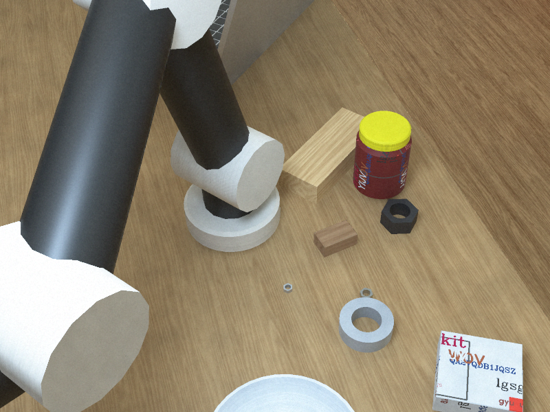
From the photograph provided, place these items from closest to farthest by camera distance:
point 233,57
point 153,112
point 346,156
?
point 153,112 < point 346,156 < point 233,57

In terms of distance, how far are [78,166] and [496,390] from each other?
0.451 metres

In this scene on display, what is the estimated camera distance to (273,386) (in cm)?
69.4

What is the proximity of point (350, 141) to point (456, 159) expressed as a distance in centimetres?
115.3

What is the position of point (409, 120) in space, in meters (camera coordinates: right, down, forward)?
(0.187, -0.119, 1.006)

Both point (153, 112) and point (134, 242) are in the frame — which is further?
point (134, 242)

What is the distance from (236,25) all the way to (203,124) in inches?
10.44

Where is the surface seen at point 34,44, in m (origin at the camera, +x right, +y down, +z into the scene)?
(-0.385, -0.259, 1.154)

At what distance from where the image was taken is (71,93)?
502mm

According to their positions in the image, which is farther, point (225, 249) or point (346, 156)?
point (346, 156)

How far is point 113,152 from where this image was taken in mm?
484

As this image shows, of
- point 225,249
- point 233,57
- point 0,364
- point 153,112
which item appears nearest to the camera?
point 0,364

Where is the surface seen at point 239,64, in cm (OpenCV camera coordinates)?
(-5.1, -20.5, 104.2)

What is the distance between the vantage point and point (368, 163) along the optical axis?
86.0 centimetres

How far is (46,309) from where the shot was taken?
413 mm

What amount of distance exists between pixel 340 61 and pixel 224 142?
0.429m

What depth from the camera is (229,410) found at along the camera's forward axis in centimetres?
68.0

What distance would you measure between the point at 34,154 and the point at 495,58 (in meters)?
1.755

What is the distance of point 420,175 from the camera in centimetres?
93.0

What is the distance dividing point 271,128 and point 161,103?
6.69 inches

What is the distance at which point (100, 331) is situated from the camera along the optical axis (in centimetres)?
43.2

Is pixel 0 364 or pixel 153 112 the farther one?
pixel 153 112

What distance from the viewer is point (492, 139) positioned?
2063mm
